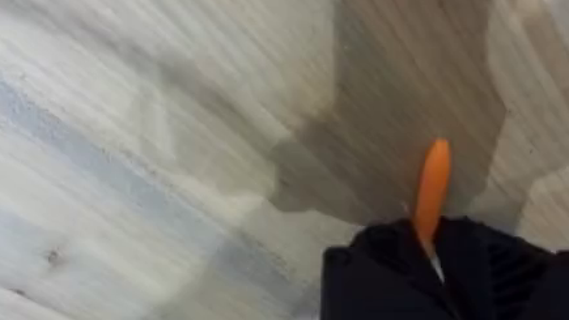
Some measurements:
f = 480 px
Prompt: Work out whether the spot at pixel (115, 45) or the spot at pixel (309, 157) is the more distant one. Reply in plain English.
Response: My answer is the spot at pixel (309, 157).

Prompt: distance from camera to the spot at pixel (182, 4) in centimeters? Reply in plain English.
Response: Maybe 14.4 centimetres.

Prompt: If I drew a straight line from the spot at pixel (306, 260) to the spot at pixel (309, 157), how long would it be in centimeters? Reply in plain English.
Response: About 5.4 centimetres.

